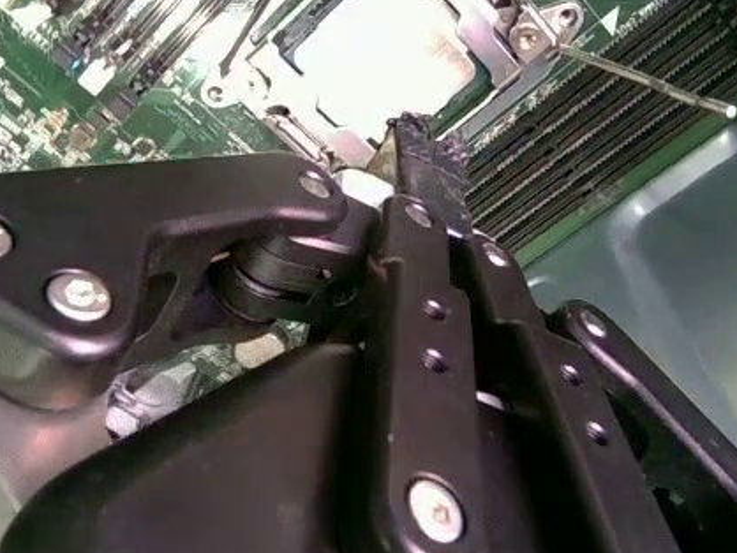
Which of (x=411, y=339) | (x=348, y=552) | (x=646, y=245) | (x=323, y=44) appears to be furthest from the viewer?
(x=646, y=245)

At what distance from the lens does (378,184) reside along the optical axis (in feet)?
0.45

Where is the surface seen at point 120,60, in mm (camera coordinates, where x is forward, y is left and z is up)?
(199, 73, 63)

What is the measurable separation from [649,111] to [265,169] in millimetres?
152

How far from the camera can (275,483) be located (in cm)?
6.8

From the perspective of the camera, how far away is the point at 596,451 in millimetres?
82

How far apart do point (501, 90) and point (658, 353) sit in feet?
0.29

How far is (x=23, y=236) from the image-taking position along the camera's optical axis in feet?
0.24

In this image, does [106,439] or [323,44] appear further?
[323,44]

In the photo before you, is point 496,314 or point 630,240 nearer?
point 496,314

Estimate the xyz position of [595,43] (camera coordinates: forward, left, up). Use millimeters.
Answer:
(204, -68, 70)

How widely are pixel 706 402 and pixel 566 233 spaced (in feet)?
0.28

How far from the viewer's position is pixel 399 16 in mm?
194

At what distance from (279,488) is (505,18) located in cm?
16.8

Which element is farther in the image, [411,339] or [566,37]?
[566,37]

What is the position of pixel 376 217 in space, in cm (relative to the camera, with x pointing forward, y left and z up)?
(12.2, -0.1, 1.0)

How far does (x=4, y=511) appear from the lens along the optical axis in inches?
2.53

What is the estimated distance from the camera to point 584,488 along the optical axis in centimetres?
7.6

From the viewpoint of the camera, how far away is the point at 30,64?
21.3 centimetres

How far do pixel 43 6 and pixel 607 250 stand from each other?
0.606ft

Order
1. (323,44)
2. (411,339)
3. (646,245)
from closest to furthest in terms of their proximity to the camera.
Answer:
(411,339), (323,44), (646,245)

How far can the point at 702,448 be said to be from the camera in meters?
0.10
